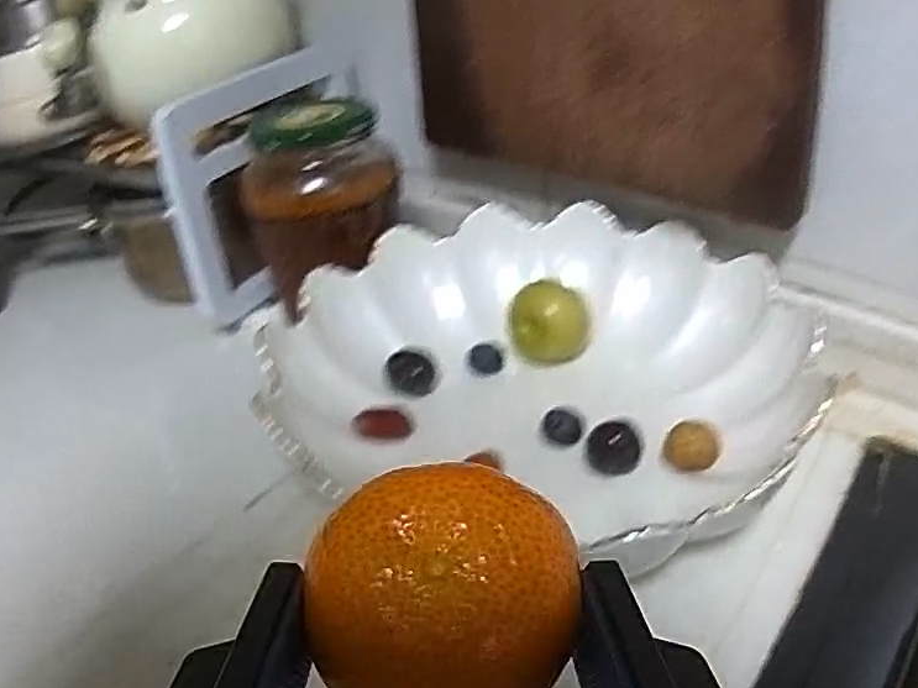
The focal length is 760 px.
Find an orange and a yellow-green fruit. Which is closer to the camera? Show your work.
Orange: at (441, 598), depth ≈ 10.1 cm
Yellow-green fruit: at (546, 324), depth ≈ 42.1 cm
Compare the depths: 10.1 < 42.1
Answer: orange
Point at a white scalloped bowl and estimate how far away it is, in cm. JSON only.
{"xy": [692, 281], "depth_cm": 43.5}
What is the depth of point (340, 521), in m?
0.113
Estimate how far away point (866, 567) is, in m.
0.300
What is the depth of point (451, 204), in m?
0.568
